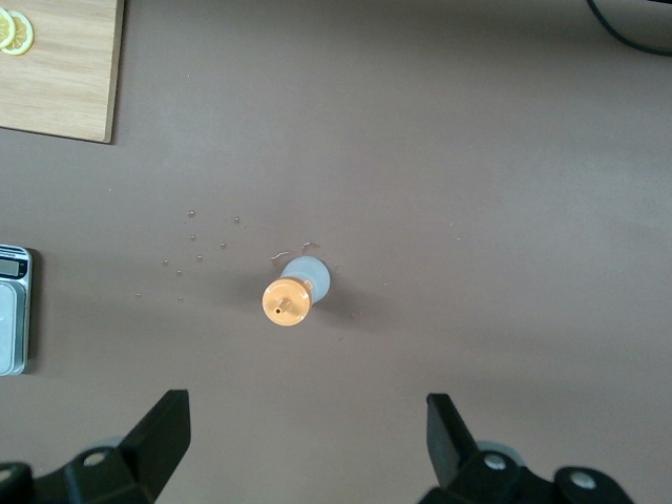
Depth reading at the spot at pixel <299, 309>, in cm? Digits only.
44.9
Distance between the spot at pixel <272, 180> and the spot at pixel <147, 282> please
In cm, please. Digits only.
25.2
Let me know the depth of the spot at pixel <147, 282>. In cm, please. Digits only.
62.5
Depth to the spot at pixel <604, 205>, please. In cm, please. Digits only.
57.1
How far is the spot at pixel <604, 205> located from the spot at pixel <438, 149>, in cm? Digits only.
24.8
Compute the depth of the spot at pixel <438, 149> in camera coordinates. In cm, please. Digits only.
57.7
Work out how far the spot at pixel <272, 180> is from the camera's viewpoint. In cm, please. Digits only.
59.6
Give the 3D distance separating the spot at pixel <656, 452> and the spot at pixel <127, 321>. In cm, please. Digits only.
82.7
